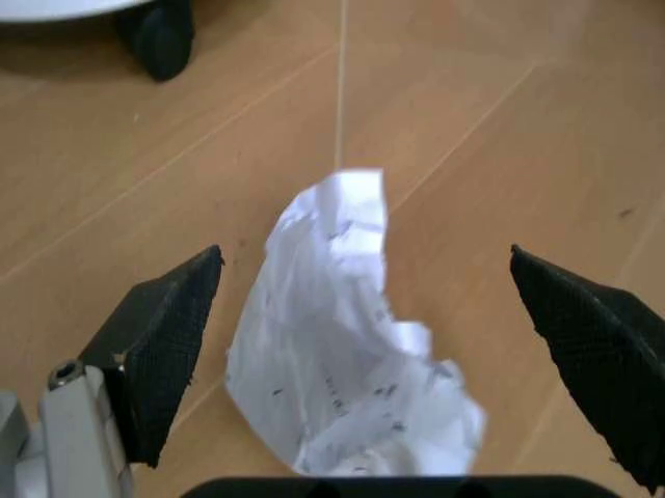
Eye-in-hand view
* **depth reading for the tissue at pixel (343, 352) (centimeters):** 15.4
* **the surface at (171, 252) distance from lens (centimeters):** 24.8
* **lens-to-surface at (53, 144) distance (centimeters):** 28.4
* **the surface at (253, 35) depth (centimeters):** 35.4
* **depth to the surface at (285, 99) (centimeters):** 31.8
